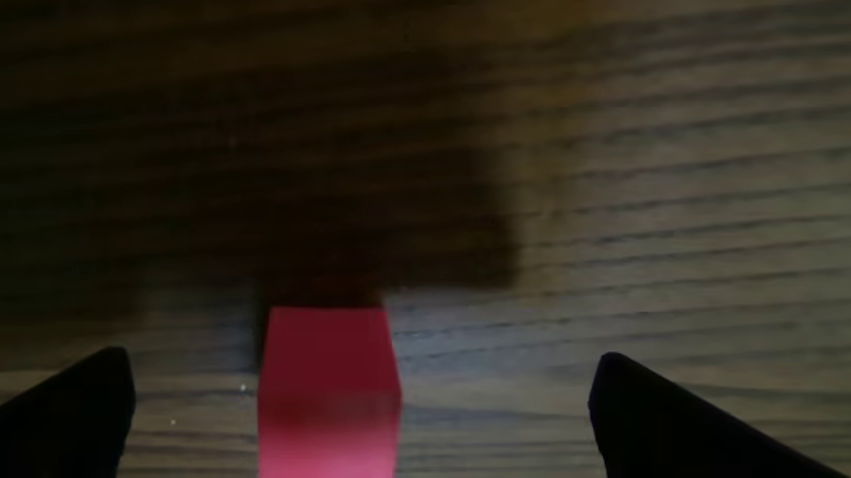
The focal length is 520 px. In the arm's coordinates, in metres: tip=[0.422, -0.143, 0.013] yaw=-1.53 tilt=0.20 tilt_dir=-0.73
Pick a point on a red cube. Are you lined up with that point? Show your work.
Red cube: pixel (328, 390)
Where the gripper would land: (356, 383)
Offset right in the image ~ -0.006 m
Offset up in the image ~ 0.002 m
Image right, in the arm's axes = (cos(yaw), sin(yaw)) = (cos(-1.53), sin(-1.53)) = (0.041, -0.999)
Image up, in the arm's axes = (-sin(yaw), cos(yaw)) = (0.999, 0.041)
Move = offset right * image right + offset up * image up = -0.006 * (0.041, -0.999) + 0.002 * (0.999, 0.041) = (0.002, 0.006) m
Target = tip + move = (0.422, -0.143) + (0.002, 0.006) = (0.424, -0.137) m
Length of the move = sqrt(0.002**2 + 0.006**2) = 0.006 m
Lined up (within 0.02 m)? 0.006 < 0.02, so yes
